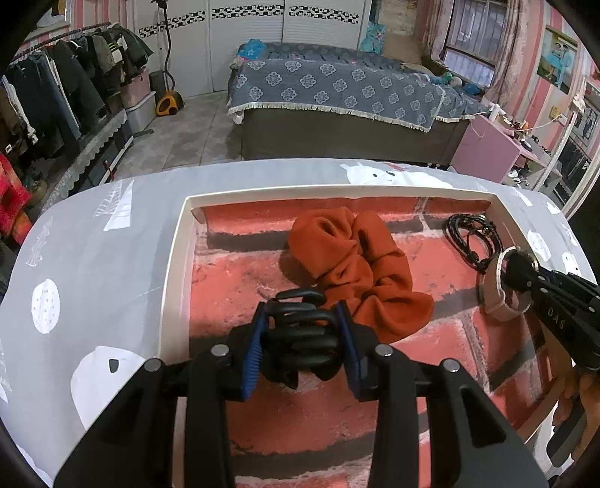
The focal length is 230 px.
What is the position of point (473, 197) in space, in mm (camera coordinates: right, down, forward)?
(195, -55, 201)

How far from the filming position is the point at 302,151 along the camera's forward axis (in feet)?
4.51

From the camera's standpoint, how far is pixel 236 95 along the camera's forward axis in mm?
958

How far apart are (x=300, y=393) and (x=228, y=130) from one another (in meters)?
2.12

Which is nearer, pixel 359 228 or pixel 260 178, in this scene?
pixel 359 228

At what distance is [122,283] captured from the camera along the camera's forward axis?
0.458ft

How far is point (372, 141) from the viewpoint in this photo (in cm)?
135.6

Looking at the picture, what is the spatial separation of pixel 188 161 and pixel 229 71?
1.82 m

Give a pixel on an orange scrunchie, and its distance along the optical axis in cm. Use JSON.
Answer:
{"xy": [349, 263], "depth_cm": 13.1}

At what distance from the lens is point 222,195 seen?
162mm

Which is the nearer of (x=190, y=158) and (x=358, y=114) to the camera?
(x=358, y=114)

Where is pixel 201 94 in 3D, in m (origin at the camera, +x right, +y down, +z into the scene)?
(-1.350, -2.077, 2.456)

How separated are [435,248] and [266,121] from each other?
122.3 centimetres

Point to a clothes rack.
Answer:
[56,83]

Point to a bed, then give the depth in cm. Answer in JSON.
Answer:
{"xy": [338, 94], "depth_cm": 106.6}

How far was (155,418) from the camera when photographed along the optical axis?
40 mm

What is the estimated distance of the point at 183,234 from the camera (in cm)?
14.5

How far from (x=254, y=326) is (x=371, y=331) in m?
0.05

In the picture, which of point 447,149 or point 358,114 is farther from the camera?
point 447,149

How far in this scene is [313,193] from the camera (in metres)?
0.17

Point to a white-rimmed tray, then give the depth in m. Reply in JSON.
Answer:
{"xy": [176, 263], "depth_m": 0.131}
